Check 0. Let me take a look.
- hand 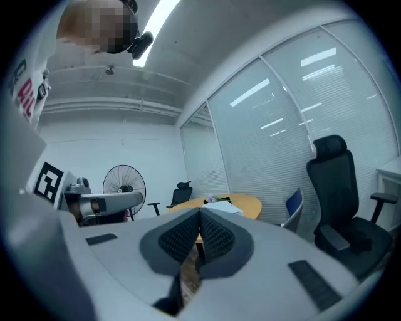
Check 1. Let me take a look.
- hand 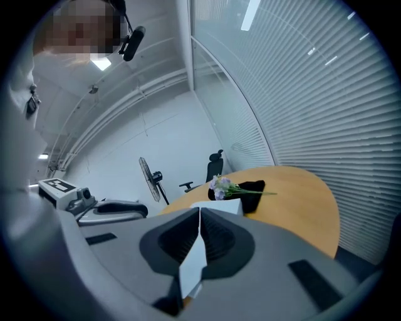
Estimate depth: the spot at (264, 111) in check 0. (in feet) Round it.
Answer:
3
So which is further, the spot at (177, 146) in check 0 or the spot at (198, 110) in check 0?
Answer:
spot at (177, 146) in check 0
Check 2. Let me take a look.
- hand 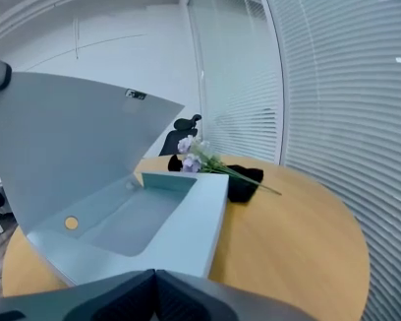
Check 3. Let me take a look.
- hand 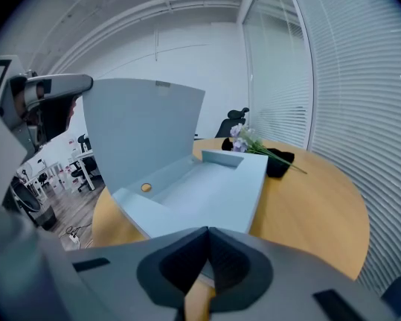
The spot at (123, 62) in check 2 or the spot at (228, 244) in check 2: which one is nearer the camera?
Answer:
spot at (228, 244) in check 2
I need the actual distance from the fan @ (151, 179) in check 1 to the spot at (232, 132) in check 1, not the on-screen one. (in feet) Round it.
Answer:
4
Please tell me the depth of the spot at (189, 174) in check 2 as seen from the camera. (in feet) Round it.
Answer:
1
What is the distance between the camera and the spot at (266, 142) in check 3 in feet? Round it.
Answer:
2
